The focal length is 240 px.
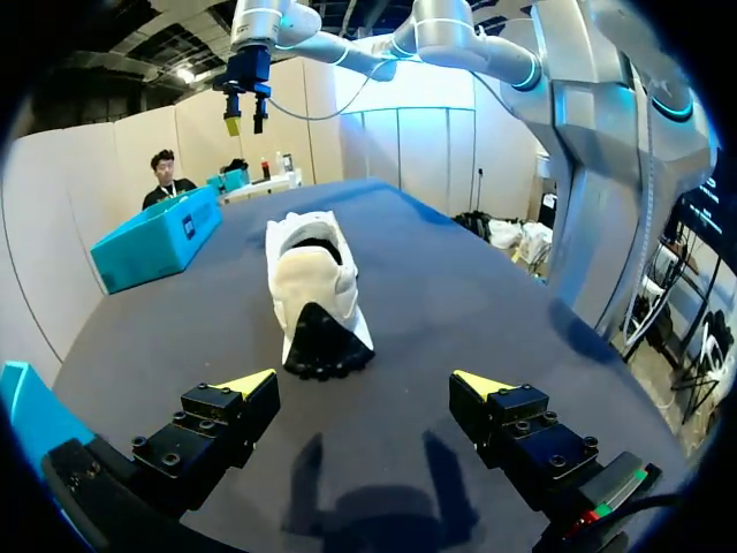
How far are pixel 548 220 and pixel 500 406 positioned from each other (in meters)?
2.686

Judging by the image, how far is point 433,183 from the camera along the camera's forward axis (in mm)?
2201

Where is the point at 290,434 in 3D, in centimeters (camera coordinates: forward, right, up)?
(17.0, -6.4, -13.0)

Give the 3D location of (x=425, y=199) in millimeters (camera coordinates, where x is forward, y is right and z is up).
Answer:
(2300, 593, 822)

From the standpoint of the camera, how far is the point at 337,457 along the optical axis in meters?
0.154

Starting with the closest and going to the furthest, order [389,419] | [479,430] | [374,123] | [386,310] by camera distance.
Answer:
[479,430] < [389,419] < [386,310] < [374,123]

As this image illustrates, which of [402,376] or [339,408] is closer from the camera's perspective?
[339,408]

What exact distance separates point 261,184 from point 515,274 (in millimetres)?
1851

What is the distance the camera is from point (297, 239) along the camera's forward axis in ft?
0.799

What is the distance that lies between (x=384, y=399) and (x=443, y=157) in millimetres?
2378

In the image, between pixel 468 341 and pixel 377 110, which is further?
pixel 377 110

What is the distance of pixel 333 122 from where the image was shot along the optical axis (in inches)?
73.38

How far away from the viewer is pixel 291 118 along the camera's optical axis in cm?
181.7

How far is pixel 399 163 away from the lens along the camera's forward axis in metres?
2.080

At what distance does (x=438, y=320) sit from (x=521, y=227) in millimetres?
2331

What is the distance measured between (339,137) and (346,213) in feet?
5.736

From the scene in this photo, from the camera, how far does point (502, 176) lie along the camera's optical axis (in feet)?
7.167

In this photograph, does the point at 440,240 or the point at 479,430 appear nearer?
the point at 479,430

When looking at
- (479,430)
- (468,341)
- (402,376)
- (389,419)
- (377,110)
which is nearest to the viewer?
(479,430)

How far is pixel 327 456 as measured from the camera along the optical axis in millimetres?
154

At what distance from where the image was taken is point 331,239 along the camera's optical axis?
257 millimetres

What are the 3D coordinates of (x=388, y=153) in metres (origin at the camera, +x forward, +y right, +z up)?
(2.027, 0.206, 1.183)

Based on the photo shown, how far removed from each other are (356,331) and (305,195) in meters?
0.782
